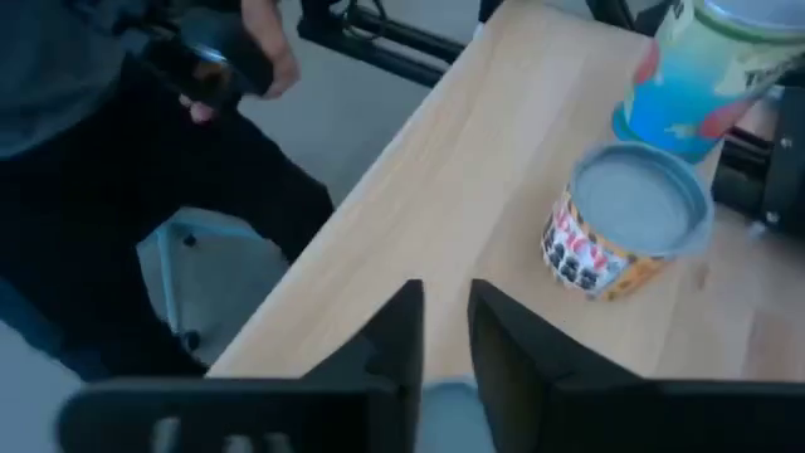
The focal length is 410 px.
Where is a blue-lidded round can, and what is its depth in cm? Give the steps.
Location: (727, 43)
Endpoints: (654, 38), (759, 95)
Size in the image = sqrt((759 - 654)**2 + (95 - 38)**2) = 119 px
Physical size ~ 6.1 cm
Depth = focal length * physical size / size in the image = 410 * 6.1 / 119 = 21.0 cm
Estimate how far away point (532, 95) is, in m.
0.289
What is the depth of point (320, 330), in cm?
21.3
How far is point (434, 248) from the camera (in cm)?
23.3
